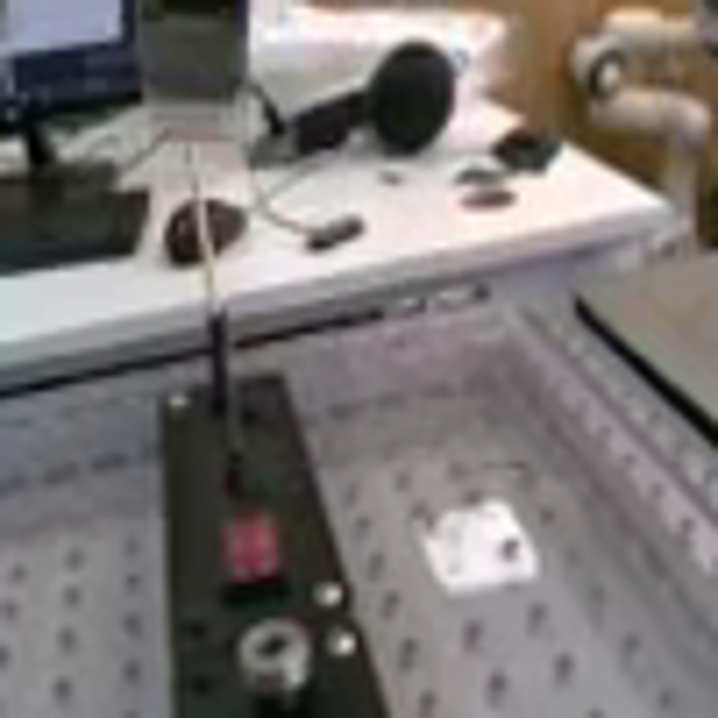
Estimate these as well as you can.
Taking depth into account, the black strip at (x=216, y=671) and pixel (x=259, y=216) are 73 centimetres apart.
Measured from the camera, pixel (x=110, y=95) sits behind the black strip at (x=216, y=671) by 80 centimetres.
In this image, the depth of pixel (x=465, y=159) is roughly 115 centimetres.
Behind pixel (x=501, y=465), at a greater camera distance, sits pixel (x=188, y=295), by 43 centimetres.
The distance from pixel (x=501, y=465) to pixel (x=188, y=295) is 49 centimetres.
